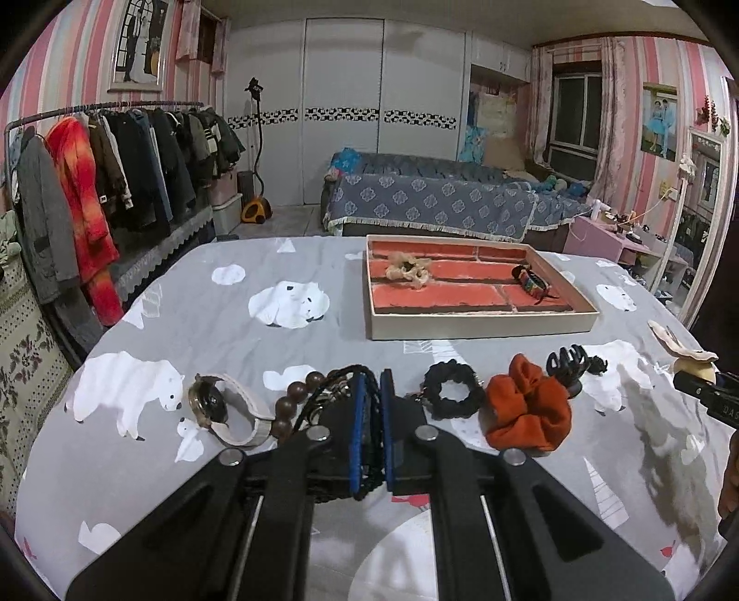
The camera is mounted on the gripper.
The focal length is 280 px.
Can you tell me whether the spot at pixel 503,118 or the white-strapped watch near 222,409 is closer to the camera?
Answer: white-strapped watch near 222,409
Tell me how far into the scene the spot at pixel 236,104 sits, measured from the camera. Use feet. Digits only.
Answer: 8.4
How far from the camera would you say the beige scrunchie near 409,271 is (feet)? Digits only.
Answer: 1.3
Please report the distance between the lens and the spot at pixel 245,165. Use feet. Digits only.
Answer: 9.8
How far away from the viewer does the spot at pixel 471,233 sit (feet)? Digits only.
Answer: 5.4
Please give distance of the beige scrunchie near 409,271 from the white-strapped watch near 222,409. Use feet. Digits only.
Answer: 1.0
